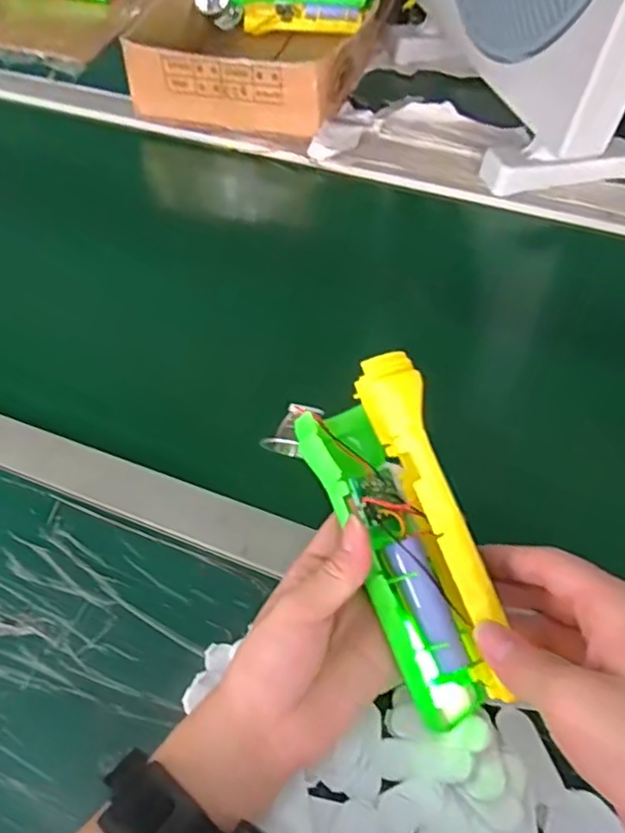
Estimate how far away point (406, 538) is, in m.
0.284
